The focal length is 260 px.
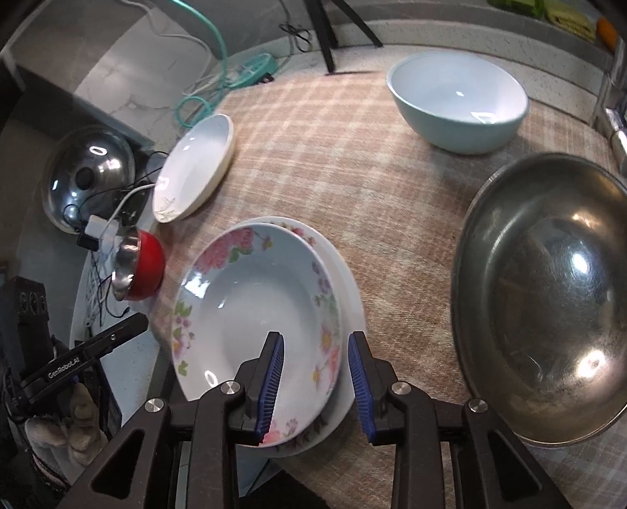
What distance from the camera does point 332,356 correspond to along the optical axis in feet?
0.482

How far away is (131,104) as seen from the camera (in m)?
0.409

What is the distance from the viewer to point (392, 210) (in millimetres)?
191

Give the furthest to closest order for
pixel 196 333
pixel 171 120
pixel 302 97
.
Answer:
pixel 171 120, pixel 302 97, pixel 196 333

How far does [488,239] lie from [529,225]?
0.032 meters

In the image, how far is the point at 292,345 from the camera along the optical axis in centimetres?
19.1

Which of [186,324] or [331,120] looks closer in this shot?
[186,324]

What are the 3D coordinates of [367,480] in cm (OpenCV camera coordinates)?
(4.2, 17.2, 13.6)

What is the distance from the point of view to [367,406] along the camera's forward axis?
0.070 metres

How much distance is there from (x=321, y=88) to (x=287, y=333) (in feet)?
0.977

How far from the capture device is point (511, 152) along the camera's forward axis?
0.508ft

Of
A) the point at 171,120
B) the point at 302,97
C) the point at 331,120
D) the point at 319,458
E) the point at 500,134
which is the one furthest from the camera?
the point at 171,120

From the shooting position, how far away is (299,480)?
15.8 centimetres

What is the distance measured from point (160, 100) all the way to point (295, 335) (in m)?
0.636

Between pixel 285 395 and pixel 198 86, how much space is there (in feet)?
2.337

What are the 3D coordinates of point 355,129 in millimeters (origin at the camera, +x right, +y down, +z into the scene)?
(41, -126, 236)

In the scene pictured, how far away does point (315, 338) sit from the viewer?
173 millimetres

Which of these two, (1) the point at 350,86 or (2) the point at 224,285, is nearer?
(2) the point at 224,285

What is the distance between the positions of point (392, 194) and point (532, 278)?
0.124 meters

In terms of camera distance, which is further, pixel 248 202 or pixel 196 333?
pixel 248 202

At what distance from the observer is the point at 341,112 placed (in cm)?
25.3

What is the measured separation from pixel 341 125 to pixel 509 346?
24.6 cm

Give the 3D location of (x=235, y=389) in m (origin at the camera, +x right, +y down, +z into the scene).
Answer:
(-0.025, 0.043, 0.072)
